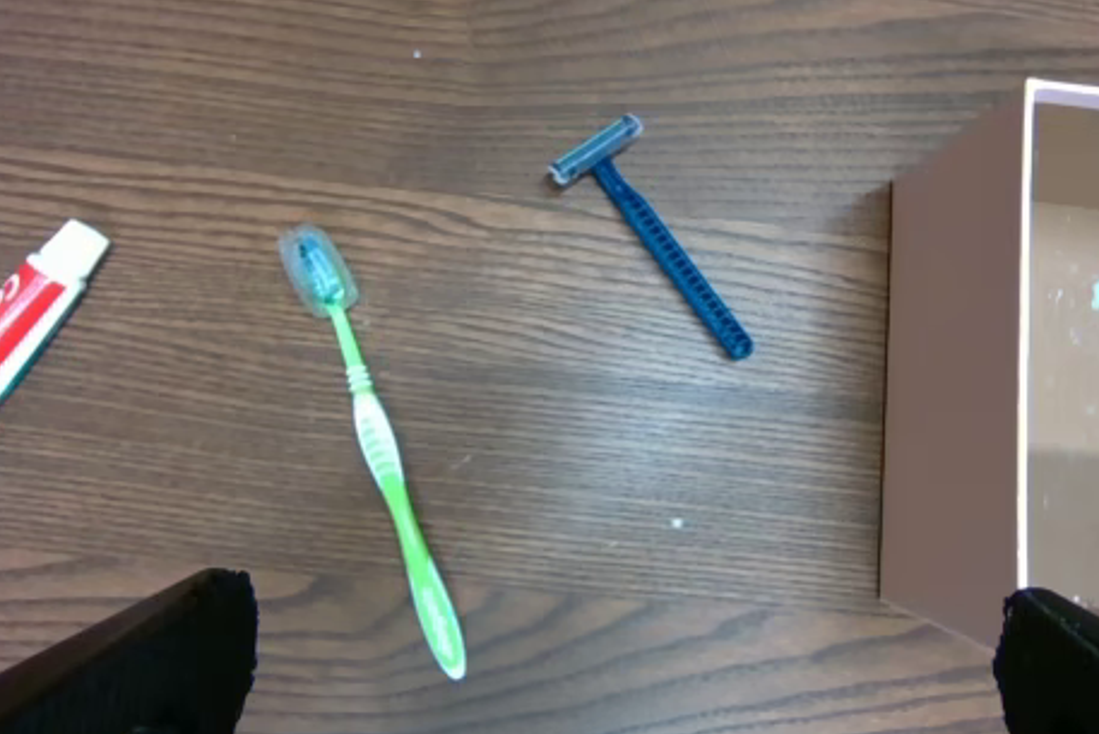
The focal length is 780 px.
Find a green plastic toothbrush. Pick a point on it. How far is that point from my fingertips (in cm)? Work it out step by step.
Where the fingertips would meet: at (615, 615), depth ≈ 9.5 cm
Green plastic toothbrush: at (313, 261), depth ≈ 30.2 cm
Ahead = object depth − fingertip depth = 30.2 − 9.5 = 20.7 cm
Right of the fingertips ≈ -11.9 cm
Down from the fingertips ≈ -6.4 cm
Straight-line distance = √(ahead² + right² + down²) = √(20.7² + (-11.9)² + (-6.4)²) = 24.7 cm
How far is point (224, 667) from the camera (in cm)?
9.0
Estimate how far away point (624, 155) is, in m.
0.344
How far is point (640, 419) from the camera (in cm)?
32.9
